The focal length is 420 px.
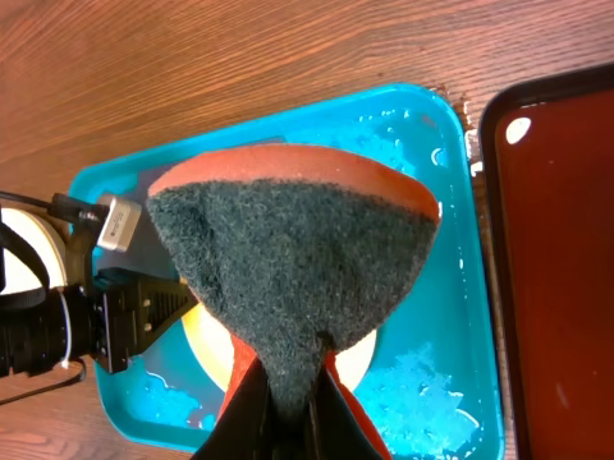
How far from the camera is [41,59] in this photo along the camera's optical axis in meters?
0.466

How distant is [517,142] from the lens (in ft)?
0.917

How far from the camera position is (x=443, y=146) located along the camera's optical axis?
299 mm

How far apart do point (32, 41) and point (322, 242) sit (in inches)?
21.96

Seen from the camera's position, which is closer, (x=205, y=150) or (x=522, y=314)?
(x=522, y=314)

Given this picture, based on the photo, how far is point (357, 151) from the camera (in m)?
0.323

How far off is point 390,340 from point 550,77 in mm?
211

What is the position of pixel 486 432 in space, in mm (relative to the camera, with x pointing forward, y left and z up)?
(307, -130, -148)

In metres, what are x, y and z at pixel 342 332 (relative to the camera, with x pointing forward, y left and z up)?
(0.081, -0.007, -0.020)

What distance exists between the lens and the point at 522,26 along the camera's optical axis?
0.898 ft

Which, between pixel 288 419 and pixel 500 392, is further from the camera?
pixel 500 392

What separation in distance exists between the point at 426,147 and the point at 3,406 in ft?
2.200

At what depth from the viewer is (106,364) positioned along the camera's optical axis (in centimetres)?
29.9

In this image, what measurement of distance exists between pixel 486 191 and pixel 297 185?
9.72 inches

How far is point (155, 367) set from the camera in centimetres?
43.6

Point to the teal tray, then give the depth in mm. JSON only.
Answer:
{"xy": [418, 396], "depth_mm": 325}

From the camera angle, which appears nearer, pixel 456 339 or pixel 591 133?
pixel 591 133

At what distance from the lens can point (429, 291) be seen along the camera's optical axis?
0.313m
